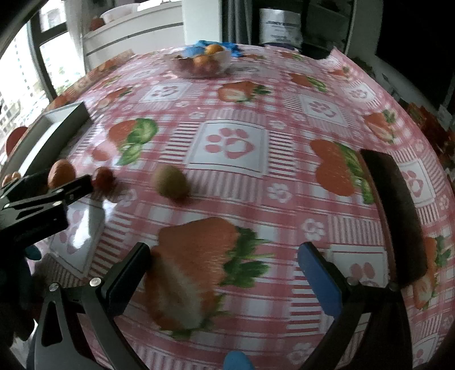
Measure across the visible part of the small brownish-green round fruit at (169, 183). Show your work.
Physical size ≈ 2.3 cm
Edge pixels: (159, 194), (181, 172)
Size in pixels = √((181 − 159)² + (194 − 172)²) = 31 px
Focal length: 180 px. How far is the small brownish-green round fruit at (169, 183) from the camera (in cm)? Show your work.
Depth = focal length × physical size / size in pixels = 180 × 2.3 / 31 = 13.4 cm
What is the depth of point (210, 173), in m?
0.150
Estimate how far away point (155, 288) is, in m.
0.100
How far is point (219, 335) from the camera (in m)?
0.084
